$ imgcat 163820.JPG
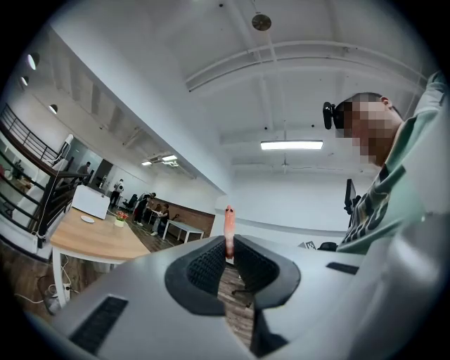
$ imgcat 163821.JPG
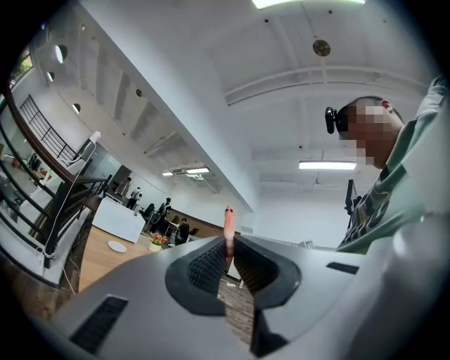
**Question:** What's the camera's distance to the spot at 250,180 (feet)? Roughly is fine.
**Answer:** 9 ft

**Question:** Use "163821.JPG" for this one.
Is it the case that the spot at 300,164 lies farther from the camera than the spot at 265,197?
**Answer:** No

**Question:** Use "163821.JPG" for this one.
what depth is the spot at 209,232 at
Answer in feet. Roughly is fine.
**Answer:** 13 ft

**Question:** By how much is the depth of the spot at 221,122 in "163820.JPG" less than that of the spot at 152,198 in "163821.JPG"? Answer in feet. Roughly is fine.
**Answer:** 10 ft

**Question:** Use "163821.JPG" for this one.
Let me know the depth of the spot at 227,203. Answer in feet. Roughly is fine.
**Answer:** 14 ft

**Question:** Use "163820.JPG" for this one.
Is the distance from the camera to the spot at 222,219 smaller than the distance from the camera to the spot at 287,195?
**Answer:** No

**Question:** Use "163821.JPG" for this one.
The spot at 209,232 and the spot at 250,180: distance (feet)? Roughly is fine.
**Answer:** 9 ft

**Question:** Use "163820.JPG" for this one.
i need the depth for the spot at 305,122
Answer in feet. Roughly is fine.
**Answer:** 6 ft

